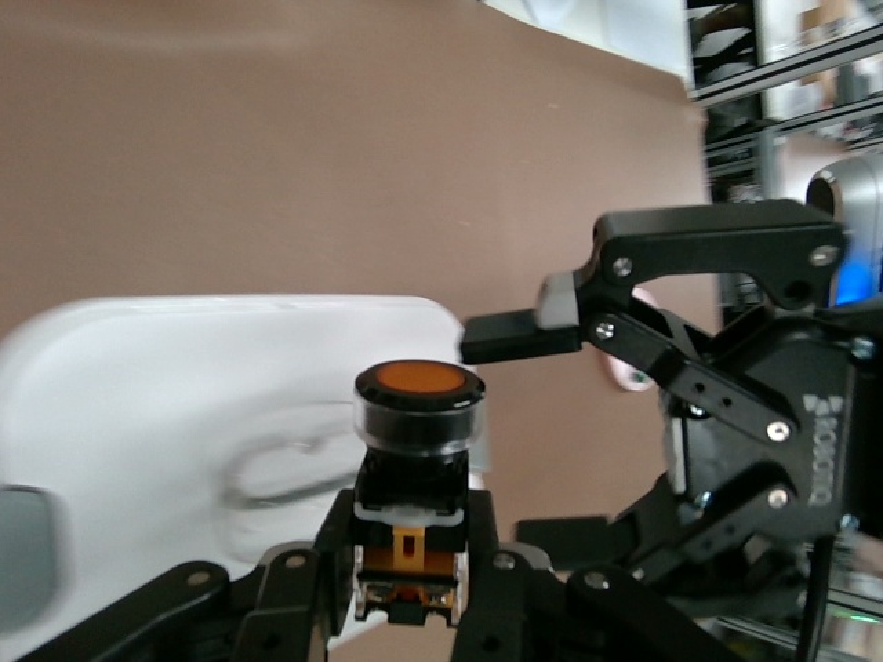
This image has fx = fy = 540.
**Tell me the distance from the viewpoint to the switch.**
0.126 m

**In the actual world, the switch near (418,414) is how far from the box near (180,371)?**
0.222 m

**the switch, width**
0.028 m

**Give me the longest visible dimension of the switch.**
0.067 m

